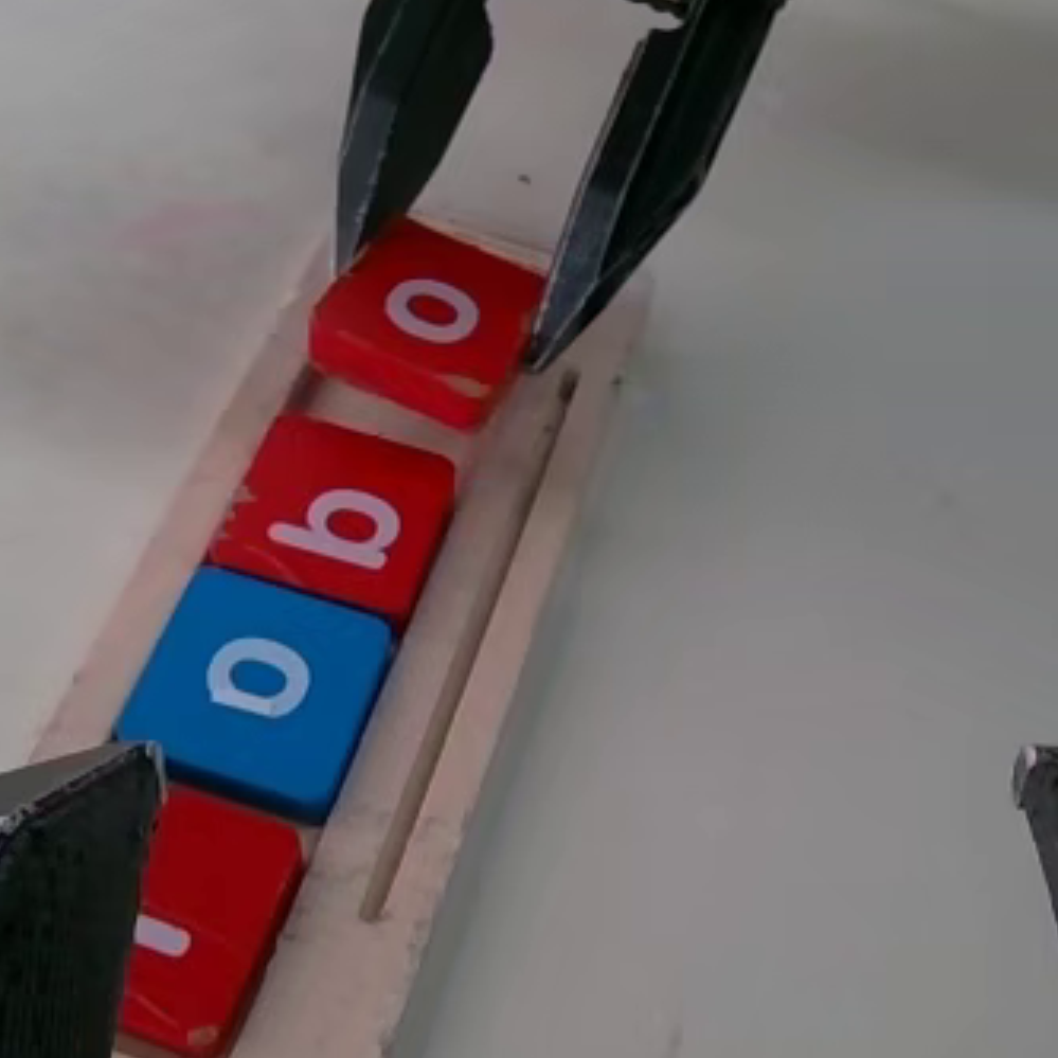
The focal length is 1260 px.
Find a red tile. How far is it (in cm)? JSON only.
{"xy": [427, 322], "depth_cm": 19.0}
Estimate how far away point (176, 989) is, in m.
0.15
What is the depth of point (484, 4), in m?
0.20
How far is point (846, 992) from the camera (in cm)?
17.3
